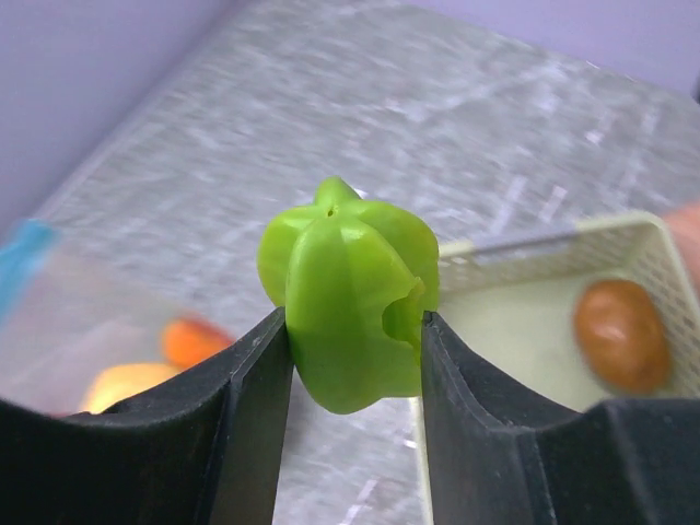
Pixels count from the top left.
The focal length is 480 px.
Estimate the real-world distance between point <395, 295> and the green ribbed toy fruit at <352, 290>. It's about 0.012 meters.
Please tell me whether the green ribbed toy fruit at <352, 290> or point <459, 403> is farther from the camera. The green ribbed toy fruit at <352, 290> is further away.
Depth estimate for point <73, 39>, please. Approximately 0.591 meters.
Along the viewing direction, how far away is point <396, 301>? It's roughly 0.130 meters from the lens.
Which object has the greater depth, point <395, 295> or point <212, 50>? My answer is point <212, 50>.
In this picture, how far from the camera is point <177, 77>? I'd estimate 0.664 meters.
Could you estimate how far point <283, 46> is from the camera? The camera is 0.640 meters from point <283, 46>.
